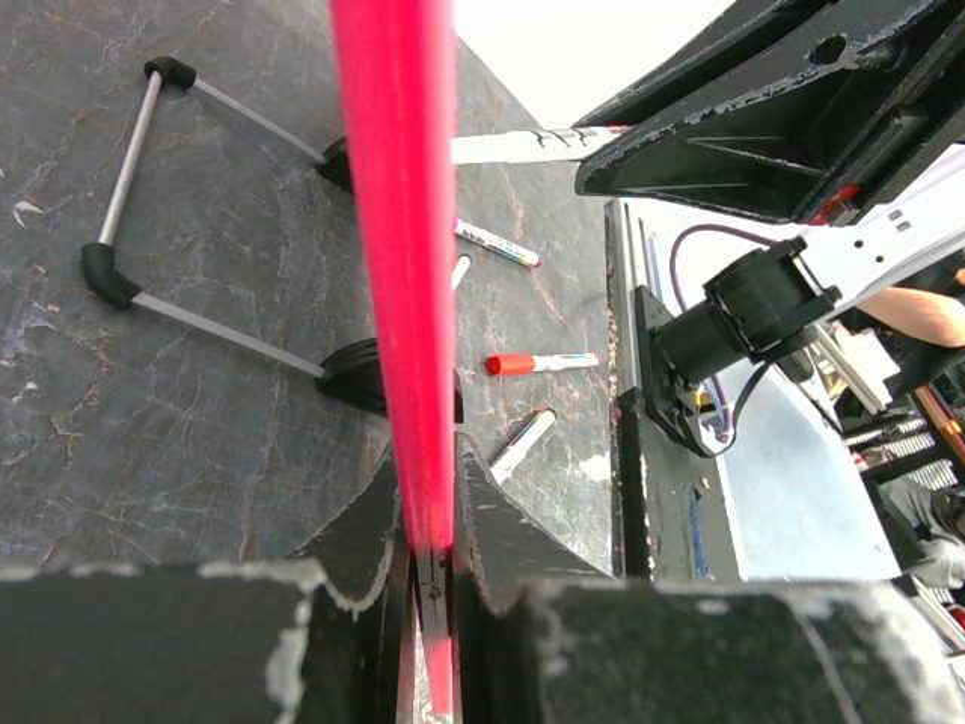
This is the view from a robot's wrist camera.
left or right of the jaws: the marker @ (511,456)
My answer: right.
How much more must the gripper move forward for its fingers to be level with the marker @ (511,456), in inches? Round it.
That'd be 4 in.
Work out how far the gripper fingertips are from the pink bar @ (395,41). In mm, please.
I estimate 114 mm.
